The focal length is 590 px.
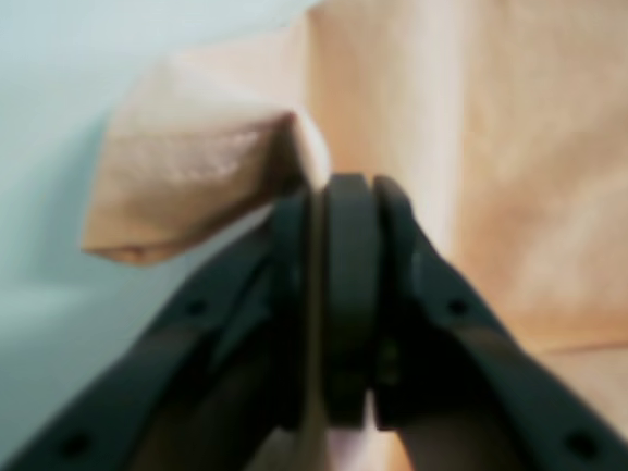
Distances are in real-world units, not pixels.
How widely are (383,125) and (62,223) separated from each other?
99mm

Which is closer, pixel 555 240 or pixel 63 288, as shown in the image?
pixel 555 240

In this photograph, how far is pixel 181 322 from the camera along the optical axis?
0.083 meters

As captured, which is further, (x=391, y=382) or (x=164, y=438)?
(x=391, y=382)

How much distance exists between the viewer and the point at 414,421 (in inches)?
3.63

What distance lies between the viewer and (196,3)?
16.7cm

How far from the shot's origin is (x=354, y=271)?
9.2cm

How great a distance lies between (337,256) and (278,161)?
0.144 ft

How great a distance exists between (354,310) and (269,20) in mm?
101

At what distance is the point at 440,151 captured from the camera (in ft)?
0.462

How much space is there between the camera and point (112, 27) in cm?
17.4

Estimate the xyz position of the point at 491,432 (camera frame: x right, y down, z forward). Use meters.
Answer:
(0.021, 0.023, 0.068)

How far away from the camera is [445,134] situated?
141 mm

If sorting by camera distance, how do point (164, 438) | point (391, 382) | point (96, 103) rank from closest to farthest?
1. point (164, 438)
2. point (391, 382)
3. point (96, 103)

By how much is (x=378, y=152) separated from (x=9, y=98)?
4.58 inches

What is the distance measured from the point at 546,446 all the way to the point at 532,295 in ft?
0.262

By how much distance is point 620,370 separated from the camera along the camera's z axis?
0.133 m

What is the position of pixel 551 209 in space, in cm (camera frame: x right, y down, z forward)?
(5.6, -0.6, 13.9)

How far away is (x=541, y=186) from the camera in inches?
5.51

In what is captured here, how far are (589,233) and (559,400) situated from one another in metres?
0.081

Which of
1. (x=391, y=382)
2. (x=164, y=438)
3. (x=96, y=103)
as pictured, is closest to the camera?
(x=164, y=438)

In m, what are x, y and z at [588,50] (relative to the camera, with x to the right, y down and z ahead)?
(0.067, -0.045, 0.143)

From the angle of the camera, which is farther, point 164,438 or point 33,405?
point 33,405
